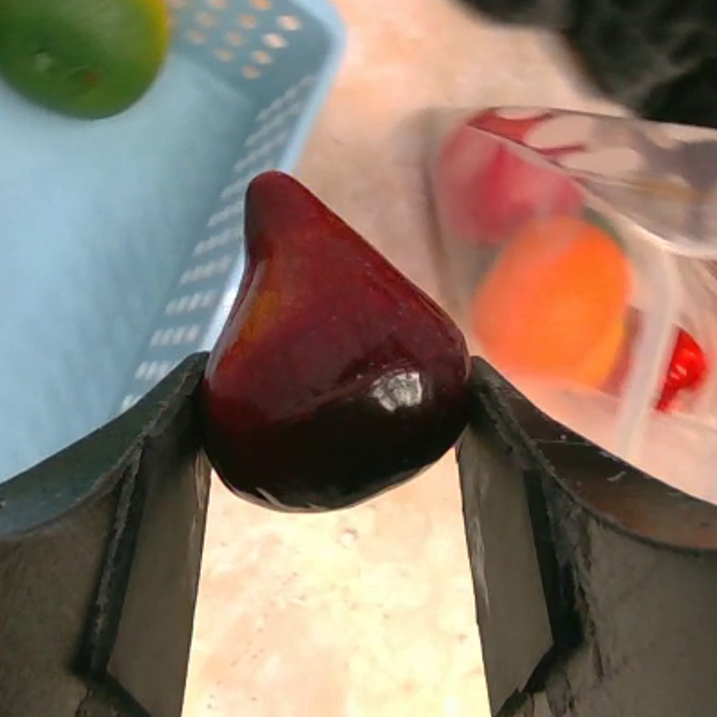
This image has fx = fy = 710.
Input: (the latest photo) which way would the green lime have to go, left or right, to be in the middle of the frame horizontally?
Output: Right
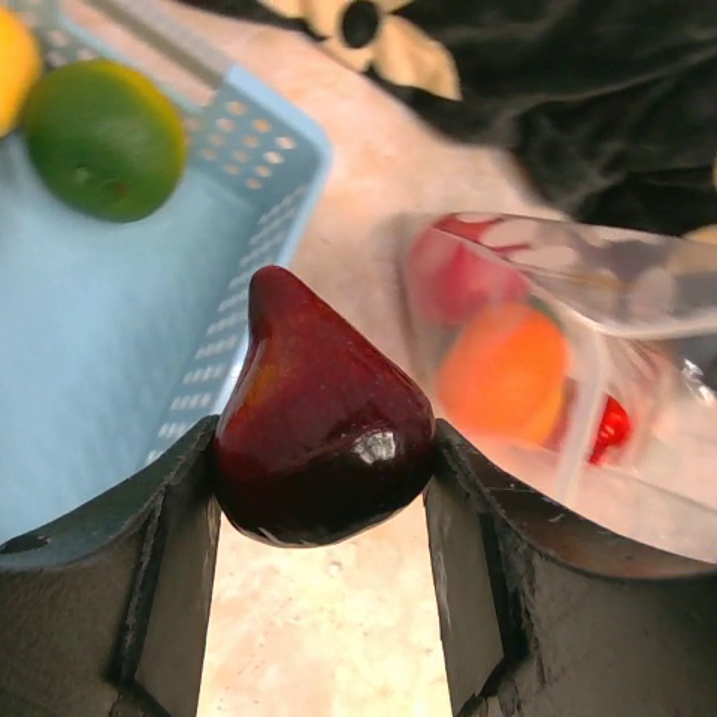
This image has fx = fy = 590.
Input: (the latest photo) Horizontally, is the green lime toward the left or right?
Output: Left
